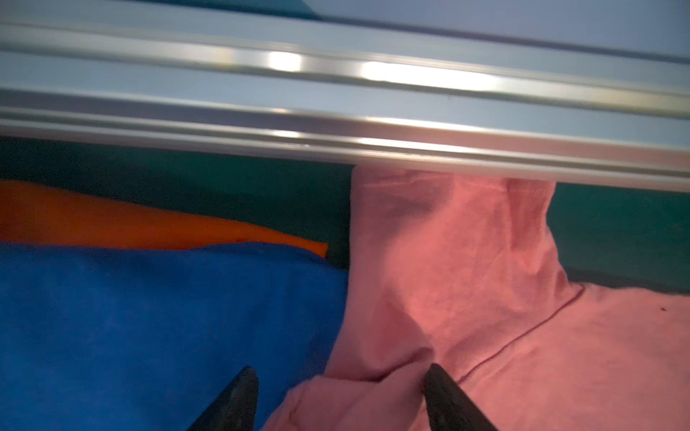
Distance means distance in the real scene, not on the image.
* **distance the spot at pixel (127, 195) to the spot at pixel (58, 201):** 30 millimeters
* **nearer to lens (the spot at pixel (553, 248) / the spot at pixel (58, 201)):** the spot at pixel (58, 201)
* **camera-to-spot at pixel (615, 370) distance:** 158 millimeters
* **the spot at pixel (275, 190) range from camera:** 160 millimeters
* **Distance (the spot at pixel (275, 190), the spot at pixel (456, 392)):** 137 millimeters
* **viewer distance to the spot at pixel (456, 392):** 75 millimeters
